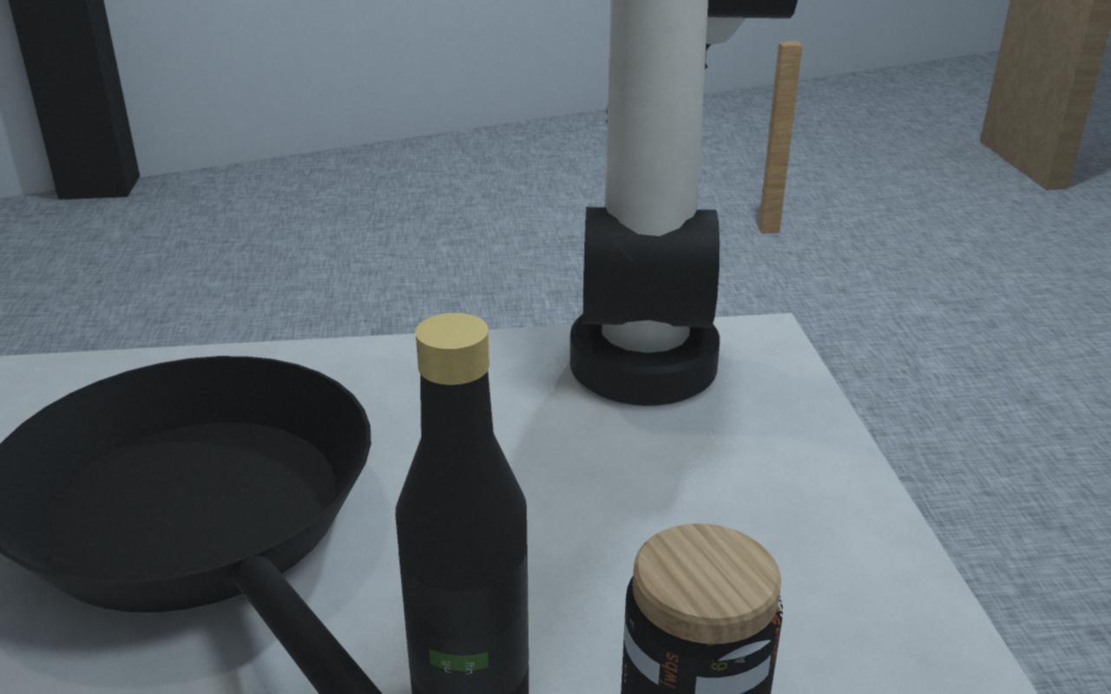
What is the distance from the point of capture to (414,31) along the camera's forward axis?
3.48 meters

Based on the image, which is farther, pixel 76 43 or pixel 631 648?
pixel 76 43

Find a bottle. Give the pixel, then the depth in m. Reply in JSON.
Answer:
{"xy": [462, 527], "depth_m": 0.456}

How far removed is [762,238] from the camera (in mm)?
2935

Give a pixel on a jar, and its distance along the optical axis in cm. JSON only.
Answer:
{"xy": [701, 614], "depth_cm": 44.9}

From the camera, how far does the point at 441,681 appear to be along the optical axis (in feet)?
1.65

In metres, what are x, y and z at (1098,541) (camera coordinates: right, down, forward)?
(0.949, 0.341, 1.851)

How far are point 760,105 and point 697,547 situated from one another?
145.18 inches

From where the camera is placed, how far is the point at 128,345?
241.9cm

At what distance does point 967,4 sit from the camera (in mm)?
4452

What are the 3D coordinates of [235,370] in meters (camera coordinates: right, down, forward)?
(-0.234, 0.017, 0.776)

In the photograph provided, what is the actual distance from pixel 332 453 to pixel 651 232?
275 millimetres

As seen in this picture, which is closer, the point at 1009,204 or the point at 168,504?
the point at 168,504

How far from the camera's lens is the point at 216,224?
3006 millimetres

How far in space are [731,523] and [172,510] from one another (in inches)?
14.32

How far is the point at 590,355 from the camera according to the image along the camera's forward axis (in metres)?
0.81

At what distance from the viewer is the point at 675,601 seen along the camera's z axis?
0.46m

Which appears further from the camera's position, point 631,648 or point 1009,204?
point 1009,204

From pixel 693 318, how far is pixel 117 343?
1.98m
